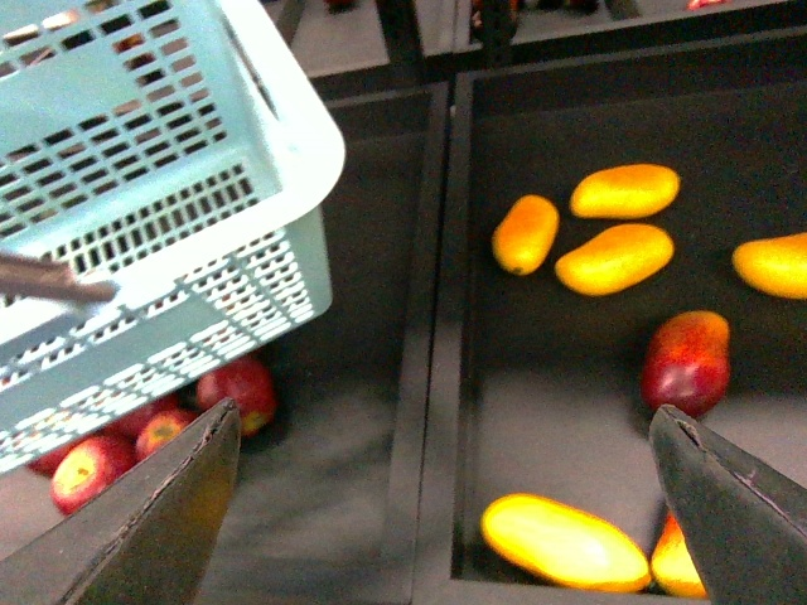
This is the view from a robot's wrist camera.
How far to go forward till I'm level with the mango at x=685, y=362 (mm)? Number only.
267
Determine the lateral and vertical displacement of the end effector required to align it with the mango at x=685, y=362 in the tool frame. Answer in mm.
228 to the right, then 181 down
